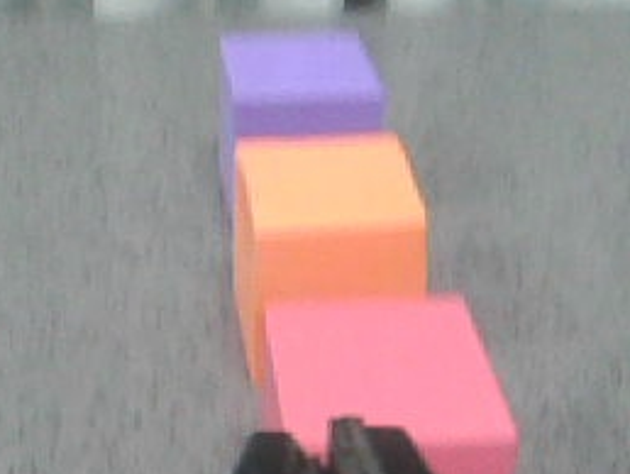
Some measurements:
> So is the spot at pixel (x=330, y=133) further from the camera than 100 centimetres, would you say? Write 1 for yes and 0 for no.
0
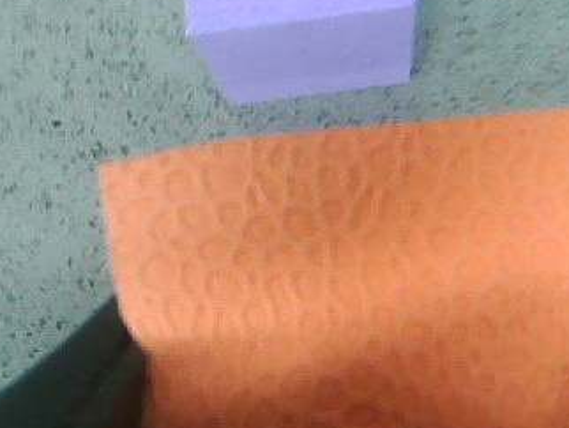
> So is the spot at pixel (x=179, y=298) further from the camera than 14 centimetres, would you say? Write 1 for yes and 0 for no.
0
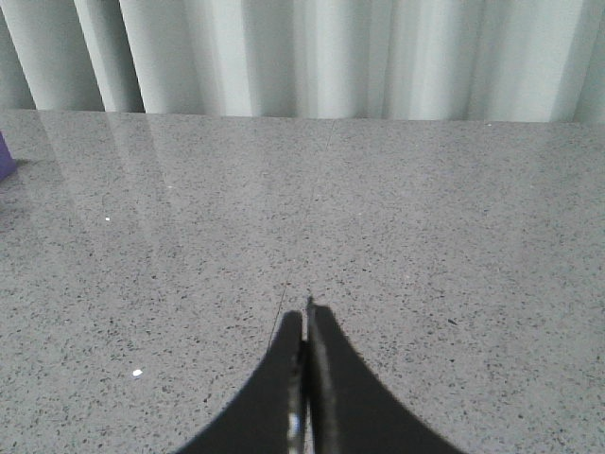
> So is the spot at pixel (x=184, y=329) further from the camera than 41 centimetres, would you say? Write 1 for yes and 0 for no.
0
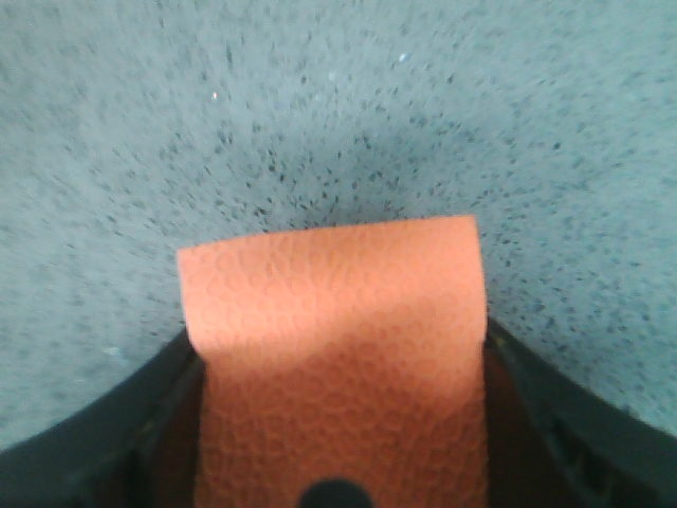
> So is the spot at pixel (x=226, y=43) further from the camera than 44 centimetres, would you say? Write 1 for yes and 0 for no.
0
